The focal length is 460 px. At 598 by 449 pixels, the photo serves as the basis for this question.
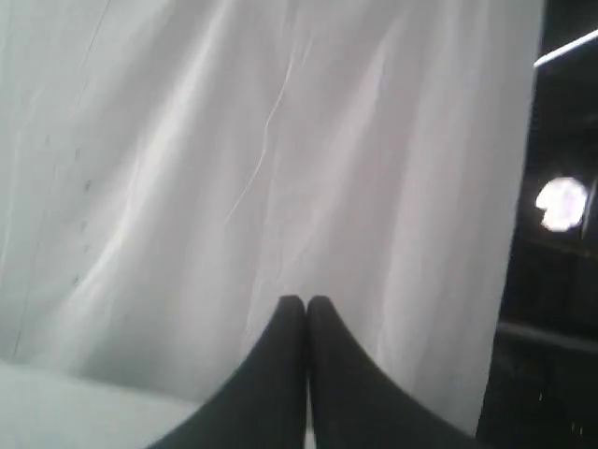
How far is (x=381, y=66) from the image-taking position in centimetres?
62.2

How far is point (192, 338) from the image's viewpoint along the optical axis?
28.03 inches

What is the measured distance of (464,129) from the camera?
0.650 meters

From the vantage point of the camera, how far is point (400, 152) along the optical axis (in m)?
0.647

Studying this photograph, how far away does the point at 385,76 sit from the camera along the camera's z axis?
62.6 centimetres

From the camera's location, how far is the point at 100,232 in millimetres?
689

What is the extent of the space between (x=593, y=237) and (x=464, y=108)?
658 millimetres

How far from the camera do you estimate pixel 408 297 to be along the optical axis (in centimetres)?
68.6

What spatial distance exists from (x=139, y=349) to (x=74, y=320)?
0.107 meters

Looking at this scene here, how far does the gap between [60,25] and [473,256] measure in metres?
0.671

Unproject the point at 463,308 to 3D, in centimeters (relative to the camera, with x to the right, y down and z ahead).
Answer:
(25.9, 16.1, 72.2)

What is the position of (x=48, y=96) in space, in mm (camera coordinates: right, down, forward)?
(-343, -148, 639)

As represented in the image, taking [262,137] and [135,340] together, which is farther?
[135,340]

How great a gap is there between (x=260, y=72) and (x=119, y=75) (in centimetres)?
19.5

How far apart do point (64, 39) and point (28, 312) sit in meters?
0.404

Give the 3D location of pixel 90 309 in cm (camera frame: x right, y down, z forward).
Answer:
(-31.3, 15.7, 70.0)

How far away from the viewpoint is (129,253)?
0.679 metres

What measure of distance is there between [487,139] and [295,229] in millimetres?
305

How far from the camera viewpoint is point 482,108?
25.95 inches
